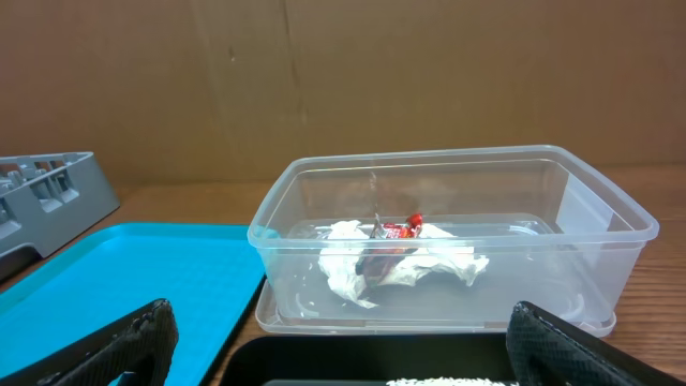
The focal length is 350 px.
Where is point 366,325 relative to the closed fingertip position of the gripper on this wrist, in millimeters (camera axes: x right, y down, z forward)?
(24, 86, 221)

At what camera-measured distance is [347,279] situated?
0.957ft

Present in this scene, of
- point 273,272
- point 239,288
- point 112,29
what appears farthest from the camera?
point 112,29

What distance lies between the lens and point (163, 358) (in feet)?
0.292

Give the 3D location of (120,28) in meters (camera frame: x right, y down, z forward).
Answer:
(-0.362, -0.270, 0.568)

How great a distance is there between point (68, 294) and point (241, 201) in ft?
0.869

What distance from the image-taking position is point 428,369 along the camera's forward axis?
0.265m

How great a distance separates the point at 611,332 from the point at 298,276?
0.881 feet

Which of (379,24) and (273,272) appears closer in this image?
(273,272)

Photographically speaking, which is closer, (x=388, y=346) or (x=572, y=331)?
(x=572, y=331)

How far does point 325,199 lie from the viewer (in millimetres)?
457

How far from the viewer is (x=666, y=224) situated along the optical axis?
0.414 m

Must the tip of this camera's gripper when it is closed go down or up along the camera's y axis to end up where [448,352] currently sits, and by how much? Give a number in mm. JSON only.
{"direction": "down", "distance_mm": 85}

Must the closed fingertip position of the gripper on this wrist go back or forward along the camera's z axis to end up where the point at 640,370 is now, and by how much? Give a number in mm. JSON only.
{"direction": "back", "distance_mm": 36}

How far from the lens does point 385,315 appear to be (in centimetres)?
31.2

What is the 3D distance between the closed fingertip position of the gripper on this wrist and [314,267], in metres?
0.196

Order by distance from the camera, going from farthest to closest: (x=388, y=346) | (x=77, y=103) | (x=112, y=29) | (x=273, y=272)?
(x=77, y=103) → (x=112, y=29) → (x=273, y=272) → (x=388, y=346)

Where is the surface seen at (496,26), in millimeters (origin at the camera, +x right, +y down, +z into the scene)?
(226, -239, 498)

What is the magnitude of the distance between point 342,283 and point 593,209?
24.2 cm

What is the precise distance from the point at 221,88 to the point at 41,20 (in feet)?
1.049

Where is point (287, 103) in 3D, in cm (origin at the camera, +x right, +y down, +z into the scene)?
(-8.9, -15.0, 59.1)

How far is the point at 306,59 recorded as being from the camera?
0.553 metres

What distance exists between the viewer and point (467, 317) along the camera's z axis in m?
0.304

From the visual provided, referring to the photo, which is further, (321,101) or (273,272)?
(321,101)

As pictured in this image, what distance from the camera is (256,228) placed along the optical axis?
0.306 meters

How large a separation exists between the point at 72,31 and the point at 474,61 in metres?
0.661

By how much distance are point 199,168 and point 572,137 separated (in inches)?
25.99
